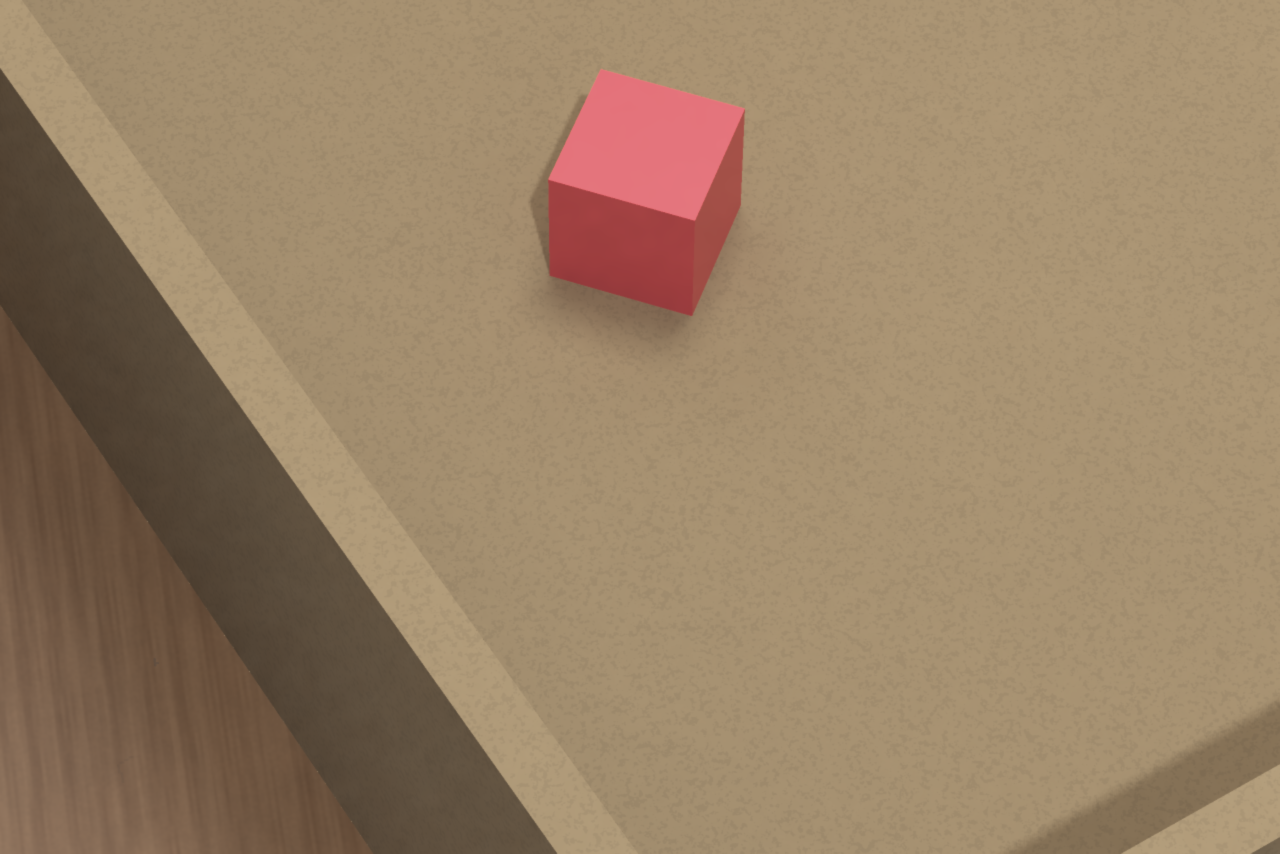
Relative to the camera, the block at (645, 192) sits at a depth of sixty-five centimetres.
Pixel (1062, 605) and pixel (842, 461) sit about four centimetres from each other.
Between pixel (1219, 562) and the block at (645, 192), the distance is ten centimetres.
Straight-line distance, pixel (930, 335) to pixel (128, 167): fourteen centimetres.
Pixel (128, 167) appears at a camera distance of fifty-nine centimetres.
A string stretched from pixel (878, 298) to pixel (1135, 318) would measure four centimetres.
